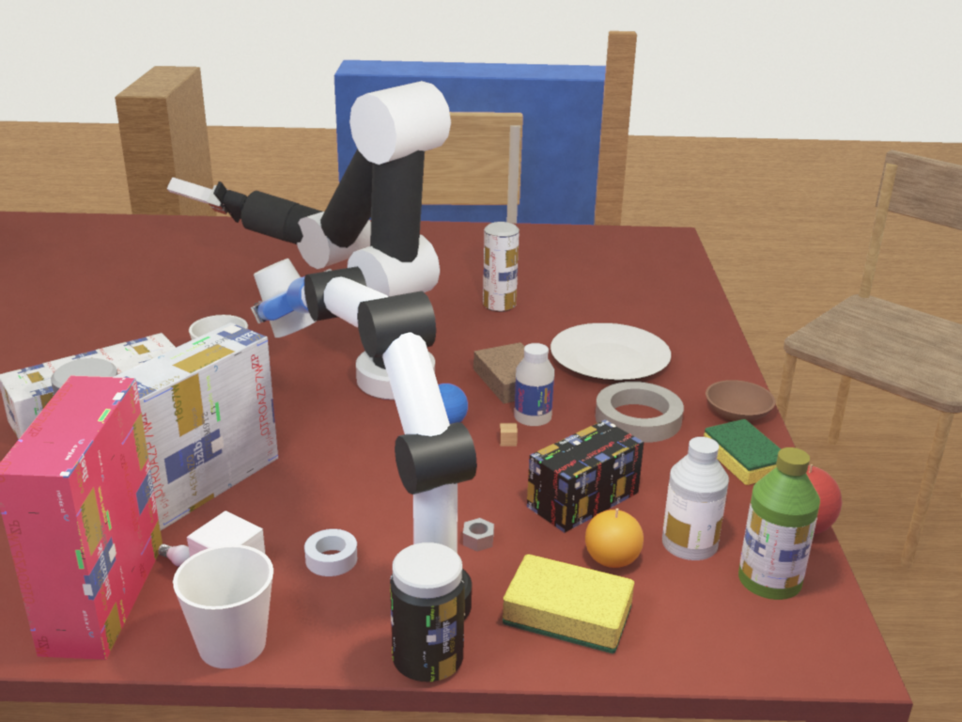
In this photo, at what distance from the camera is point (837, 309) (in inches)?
104.66

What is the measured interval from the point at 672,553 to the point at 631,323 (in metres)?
0.56

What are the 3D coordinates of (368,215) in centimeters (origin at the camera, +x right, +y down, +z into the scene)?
(-15.9, -20.6, 146.6)

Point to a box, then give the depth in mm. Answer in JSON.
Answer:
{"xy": [81, 515], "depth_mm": 890}

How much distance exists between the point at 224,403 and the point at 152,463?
0.11m

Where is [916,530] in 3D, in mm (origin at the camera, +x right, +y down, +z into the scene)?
(1021, 398, 2420)

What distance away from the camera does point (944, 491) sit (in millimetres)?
2753

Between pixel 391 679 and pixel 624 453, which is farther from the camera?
pixel 624 453

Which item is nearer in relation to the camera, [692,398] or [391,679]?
[391,679]

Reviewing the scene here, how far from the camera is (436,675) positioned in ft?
3.06

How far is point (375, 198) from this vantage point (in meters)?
1.28

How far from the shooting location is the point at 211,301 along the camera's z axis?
5.397 feet

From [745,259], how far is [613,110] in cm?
151.8

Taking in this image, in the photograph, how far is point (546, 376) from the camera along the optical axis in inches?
51.39

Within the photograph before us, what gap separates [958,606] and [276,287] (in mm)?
1814

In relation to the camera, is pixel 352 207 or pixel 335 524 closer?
pixel 335 524

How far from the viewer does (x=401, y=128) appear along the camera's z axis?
119.3 cm

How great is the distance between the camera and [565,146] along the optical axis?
10.095ft
